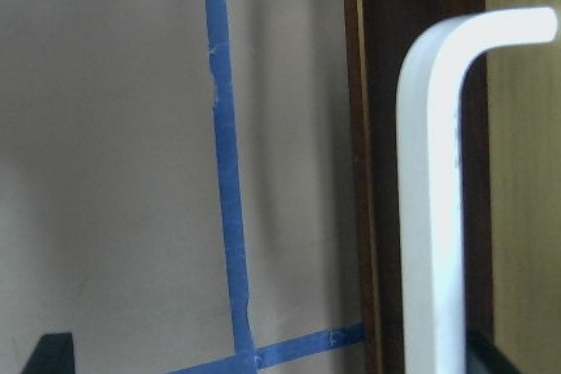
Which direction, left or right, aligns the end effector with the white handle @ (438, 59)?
right
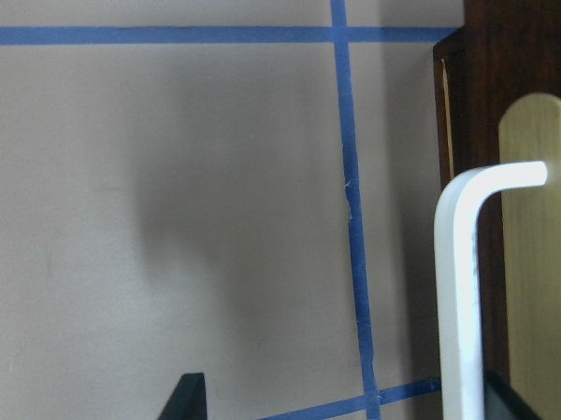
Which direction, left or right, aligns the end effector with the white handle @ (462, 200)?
right
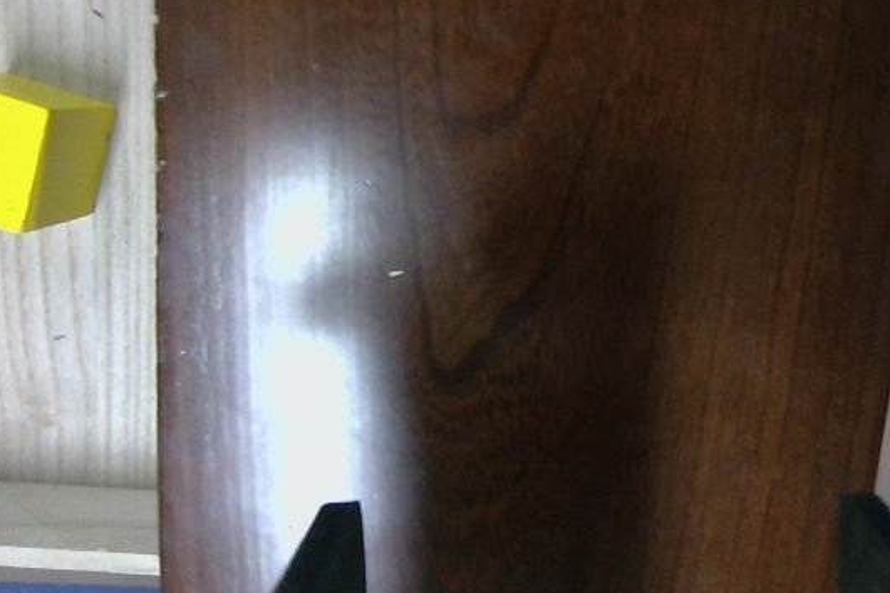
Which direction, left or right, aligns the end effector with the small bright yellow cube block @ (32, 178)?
left
